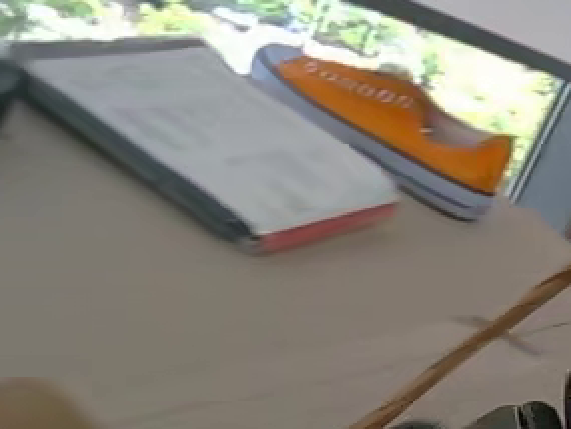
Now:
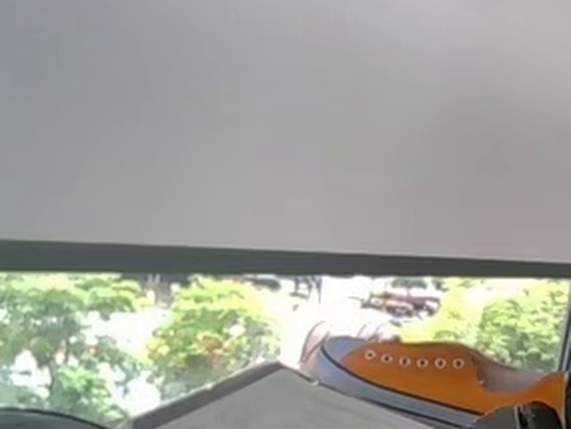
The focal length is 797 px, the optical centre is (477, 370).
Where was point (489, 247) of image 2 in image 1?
[475, 7]
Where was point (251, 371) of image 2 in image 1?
[166, 39]
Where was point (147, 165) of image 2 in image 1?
out of view
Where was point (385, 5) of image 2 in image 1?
out of view
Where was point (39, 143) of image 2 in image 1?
out of view
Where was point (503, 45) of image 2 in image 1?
out of view
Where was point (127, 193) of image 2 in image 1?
out of view
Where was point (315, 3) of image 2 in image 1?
out of view
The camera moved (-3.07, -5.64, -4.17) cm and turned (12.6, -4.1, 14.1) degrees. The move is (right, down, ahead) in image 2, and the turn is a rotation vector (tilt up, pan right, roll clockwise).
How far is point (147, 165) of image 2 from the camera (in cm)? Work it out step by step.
In image 1: out of view, so can't triangulate
Estimated depth ≈ 74.2 cm
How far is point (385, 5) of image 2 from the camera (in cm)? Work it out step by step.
In image 1: out of view, so can't triangulate
Estimated depth ≈ 89.0 cm
